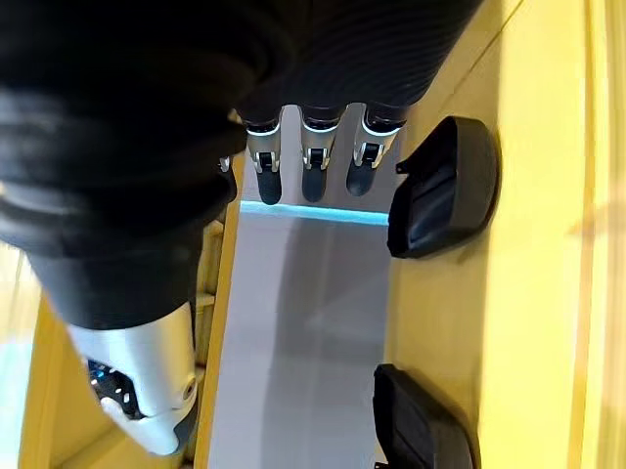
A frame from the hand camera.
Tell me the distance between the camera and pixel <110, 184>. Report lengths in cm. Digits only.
5
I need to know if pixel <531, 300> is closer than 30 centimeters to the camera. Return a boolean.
True
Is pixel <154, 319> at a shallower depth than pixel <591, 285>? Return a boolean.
True
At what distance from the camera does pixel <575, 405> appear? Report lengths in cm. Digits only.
15
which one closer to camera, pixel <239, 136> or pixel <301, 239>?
pixel <239, 136>
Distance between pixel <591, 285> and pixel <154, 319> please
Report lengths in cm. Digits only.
20
